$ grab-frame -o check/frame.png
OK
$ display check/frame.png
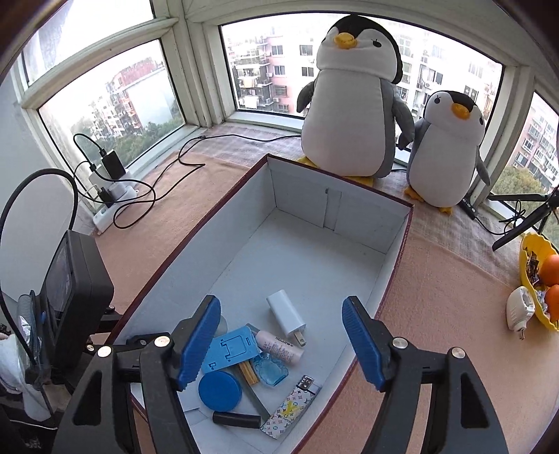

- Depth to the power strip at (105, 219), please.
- 0.355 meters
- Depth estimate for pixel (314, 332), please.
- 0.234 meters
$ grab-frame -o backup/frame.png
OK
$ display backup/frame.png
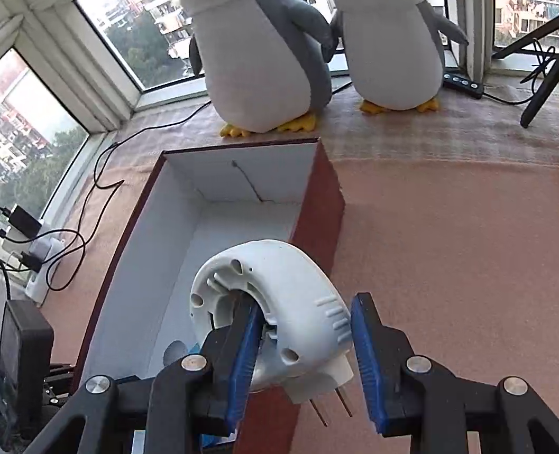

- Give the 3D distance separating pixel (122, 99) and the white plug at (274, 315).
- 0.710 meters
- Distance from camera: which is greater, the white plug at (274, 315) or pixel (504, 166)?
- pixel (504, 166)
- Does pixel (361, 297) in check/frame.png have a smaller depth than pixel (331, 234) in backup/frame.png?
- yes
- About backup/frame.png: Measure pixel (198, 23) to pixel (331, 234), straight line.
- 0.306 meters
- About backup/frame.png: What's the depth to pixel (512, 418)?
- 0.050 meters
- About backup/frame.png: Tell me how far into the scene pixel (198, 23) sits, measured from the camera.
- 0.344 meters
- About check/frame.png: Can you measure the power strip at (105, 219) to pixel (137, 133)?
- 0.251 meters
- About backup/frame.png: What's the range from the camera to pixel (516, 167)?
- 0.289 meters
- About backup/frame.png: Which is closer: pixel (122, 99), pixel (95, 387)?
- pixel (95, 387)
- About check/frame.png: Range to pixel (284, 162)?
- 0.253 meters
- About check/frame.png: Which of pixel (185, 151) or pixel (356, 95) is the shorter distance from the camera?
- pixel (356, 95)
